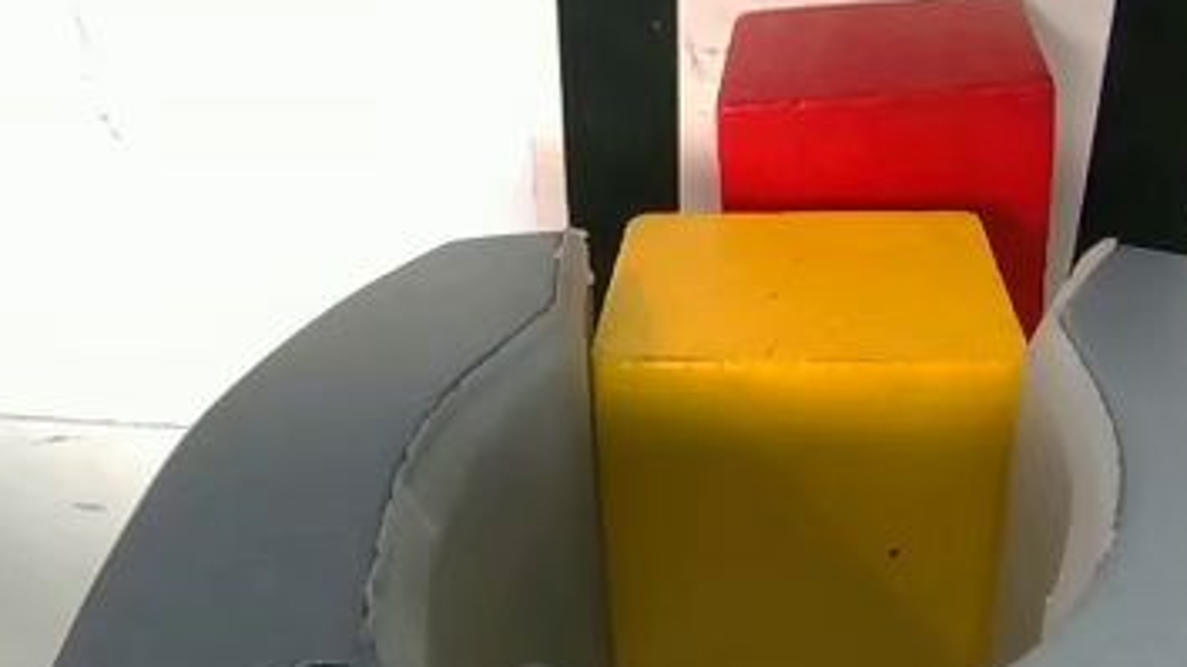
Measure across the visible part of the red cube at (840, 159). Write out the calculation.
True span ≈ 4.0 cm
Opposite edges: (715, 159), (1054, 159)
Span in pixels = 1054 - 715 = 339 px
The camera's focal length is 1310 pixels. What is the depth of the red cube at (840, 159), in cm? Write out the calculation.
Distance = focal length * true span / span in pixels = 1310 * 4.0 / 339 = 15.5 cm
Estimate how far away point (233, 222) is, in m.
0.223
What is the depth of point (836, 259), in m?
0.134
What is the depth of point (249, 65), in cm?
20.8
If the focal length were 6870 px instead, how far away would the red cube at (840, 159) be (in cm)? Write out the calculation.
Distance = focal length * true span / span in pixels = 6870 * 4.0 / 339 = 81.1 cm
